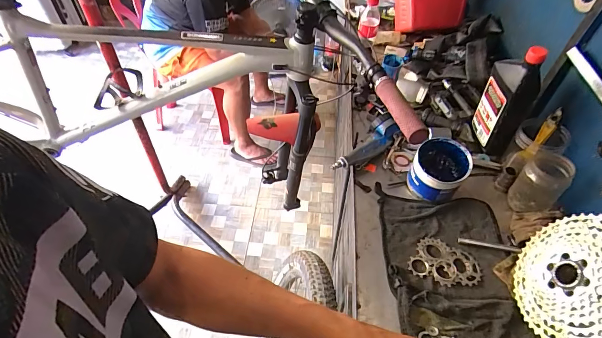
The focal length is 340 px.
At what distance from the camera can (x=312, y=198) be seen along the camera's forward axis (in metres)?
1.734

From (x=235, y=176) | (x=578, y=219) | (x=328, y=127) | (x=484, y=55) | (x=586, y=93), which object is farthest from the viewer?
(x=328, y=127)

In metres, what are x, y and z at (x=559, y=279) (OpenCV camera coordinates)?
(0.373, 0.160, 0.494)

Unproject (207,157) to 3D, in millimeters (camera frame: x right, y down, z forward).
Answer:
(-519, -65, 1897)

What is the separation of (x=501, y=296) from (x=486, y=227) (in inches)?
5.32

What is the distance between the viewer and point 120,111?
0.860 metres

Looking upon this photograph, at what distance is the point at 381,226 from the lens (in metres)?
0.659

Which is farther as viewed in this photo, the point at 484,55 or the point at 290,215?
the point at 290,215

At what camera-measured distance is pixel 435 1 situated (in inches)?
38.99

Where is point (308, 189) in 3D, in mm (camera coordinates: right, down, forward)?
(39, 108, 1777)

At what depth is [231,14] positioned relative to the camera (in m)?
1.673

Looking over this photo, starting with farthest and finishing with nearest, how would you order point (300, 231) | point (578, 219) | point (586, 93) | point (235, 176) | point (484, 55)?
point (235, 176), point (300, 231), point (484, 55), point (586, 93), point (578, 219)

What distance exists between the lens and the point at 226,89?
61.62 inches

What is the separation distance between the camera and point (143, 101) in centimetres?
83.4

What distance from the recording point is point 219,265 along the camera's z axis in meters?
0.411

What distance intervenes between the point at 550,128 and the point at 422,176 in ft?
0.922

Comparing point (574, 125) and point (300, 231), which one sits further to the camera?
point (300, 231)

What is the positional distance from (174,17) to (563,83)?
4.498 ft

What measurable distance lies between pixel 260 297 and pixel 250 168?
148.0 centimetres

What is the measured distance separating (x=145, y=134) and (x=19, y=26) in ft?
2.066

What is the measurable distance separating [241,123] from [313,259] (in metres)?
1.025

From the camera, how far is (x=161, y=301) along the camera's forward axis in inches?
15.25

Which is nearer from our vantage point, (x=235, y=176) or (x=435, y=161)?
(x=435, y=161)
